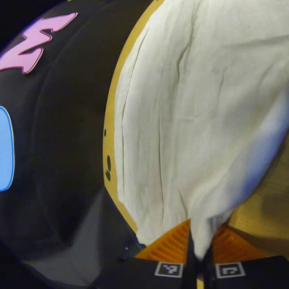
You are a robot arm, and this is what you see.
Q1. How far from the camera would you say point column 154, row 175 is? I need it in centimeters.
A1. Roughly 22.0 centimeters

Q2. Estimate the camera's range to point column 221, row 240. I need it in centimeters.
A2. Roughly 8.4 centimeters

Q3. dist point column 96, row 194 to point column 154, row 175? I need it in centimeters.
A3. Roughly 54.8 centimeters

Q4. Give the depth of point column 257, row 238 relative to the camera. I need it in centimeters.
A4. Roughly 7.9 centimeters

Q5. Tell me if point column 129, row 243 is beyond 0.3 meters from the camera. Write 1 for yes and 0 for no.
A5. 1

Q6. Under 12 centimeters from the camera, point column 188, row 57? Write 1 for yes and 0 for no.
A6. 0

